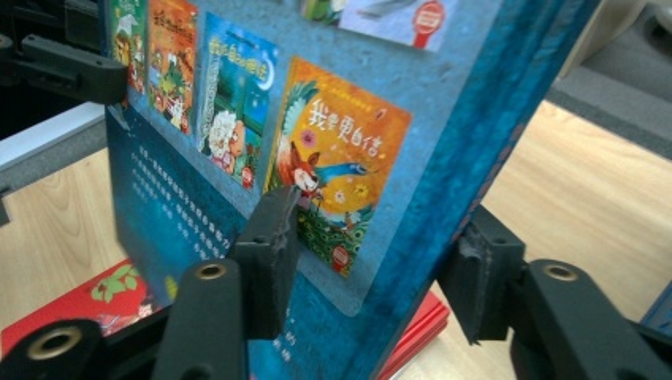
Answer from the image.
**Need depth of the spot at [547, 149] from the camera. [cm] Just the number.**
34.5

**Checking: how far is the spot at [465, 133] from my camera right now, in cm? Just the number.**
6.5

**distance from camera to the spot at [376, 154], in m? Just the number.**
0.078

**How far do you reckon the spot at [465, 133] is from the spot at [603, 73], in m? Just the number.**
1.710

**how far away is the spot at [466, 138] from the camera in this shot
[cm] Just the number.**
6.5

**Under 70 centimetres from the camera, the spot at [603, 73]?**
No

